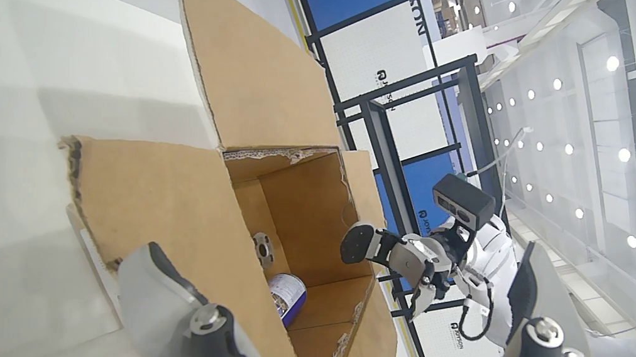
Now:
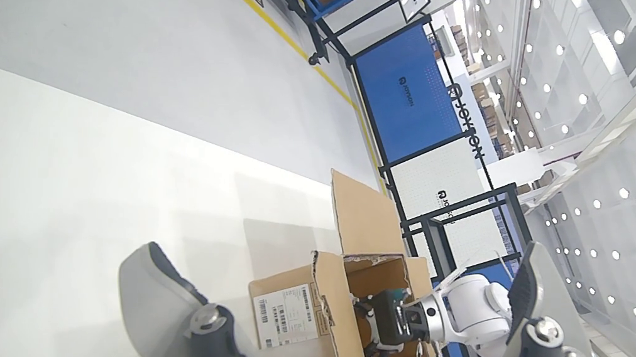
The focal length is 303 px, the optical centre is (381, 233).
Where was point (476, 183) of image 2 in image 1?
[419, 61]
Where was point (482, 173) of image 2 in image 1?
[427, 49]
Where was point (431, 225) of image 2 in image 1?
[372, 109]
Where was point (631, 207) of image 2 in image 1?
[561, 99]
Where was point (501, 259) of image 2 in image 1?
[442, 150]
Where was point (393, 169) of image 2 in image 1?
[324, 39]
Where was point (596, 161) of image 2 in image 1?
[538, 47]
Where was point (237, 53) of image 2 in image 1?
out of view
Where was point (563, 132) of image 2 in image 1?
[509, 10]
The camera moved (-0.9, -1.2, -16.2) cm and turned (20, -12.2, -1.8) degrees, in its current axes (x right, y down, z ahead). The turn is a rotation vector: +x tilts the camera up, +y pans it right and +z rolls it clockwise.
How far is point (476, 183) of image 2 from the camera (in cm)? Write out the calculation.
Match in image 1: (419, 61)
Lens distortion: small
Corrected for the turn = (419, 61) rotated by (-20, 12.2, 1.8) degrees = (482, 179)
Parallax in x = 482 - 476 = 6 px, too small to triangulate
Estimated depth ≈ 326.4 cm
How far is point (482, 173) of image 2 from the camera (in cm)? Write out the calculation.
Match in image 1: (427, 49)
Lens distortion: small
Corrected for the turn = (427, 49) rotated by (-20, 12.2, 1.8) degrees = (490, 169)
Parallax in x = 490 - 482 = 8 px, too small to triangulate
Estimated depth ≈ 331.4 cm
